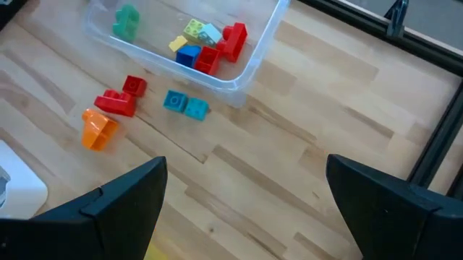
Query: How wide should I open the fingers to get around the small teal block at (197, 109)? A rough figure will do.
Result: 4 centimetres
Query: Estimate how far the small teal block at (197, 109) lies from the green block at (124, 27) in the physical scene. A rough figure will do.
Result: 23 centimetres
